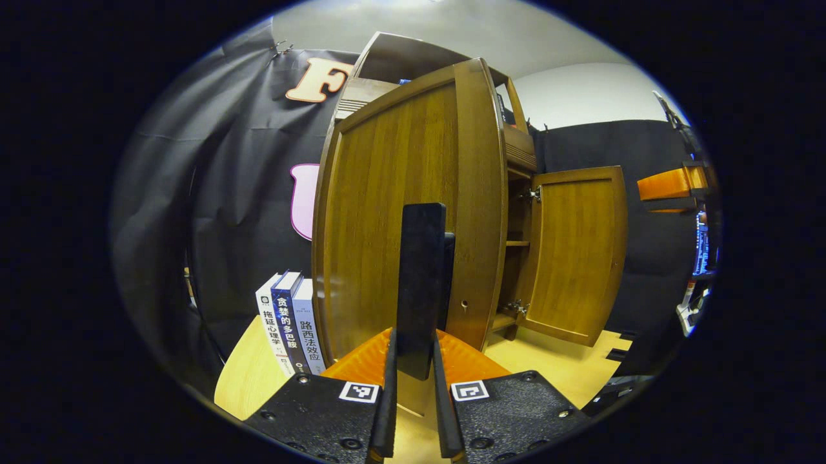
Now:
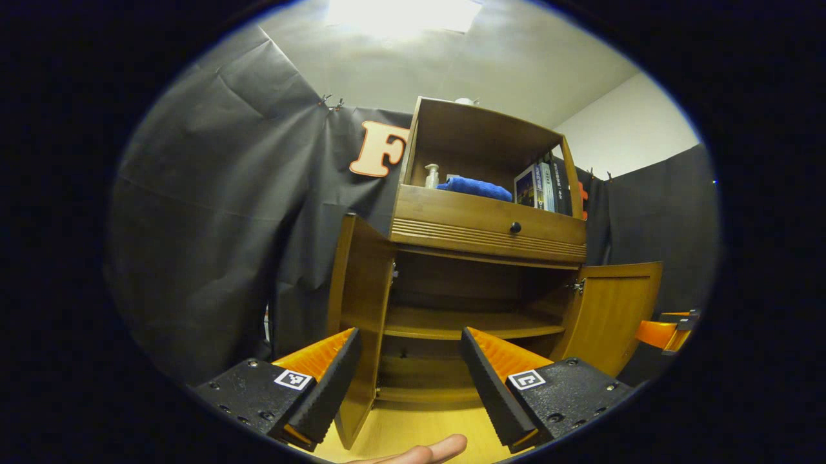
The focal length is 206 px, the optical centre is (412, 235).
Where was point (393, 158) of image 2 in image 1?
[333, 87]
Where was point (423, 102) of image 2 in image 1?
[380, 36]
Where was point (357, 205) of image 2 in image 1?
[288, 128]
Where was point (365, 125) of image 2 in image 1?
[310, 60]
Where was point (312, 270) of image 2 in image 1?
[234, 201]
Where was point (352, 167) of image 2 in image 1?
[289, 94]
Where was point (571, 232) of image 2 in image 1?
[520, 141]
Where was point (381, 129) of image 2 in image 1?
[326, 64]
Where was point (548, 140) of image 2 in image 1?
[493, 80]
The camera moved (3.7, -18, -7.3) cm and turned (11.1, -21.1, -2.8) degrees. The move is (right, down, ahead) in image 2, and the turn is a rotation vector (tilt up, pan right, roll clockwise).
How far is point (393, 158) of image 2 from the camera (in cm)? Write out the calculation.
Match in image 1: (333, 87)
Lens distortion: too large to triangulate
Depth ≈ 83.9 cm
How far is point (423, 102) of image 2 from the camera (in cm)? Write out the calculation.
Match in image 1: (380, 36)
Lens distortion: too large to triangulate
Depth ≈ 57.4 cm
